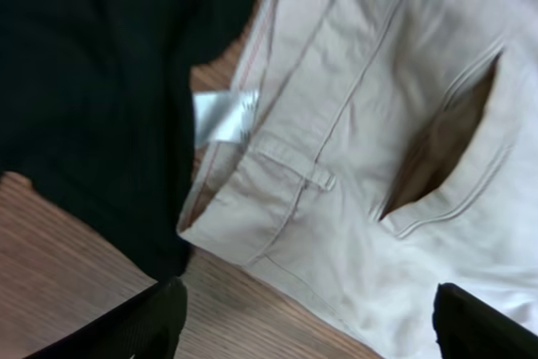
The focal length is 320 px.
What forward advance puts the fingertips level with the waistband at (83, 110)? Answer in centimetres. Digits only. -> 11.4
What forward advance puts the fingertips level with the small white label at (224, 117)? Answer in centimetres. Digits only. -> 13.9
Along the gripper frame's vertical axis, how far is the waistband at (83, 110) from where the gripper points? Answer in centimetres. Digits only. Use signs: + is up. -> 2.7
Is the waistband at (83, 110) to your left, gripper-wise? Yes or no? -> Yes.
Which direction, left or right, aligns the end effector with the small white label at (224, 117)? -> left
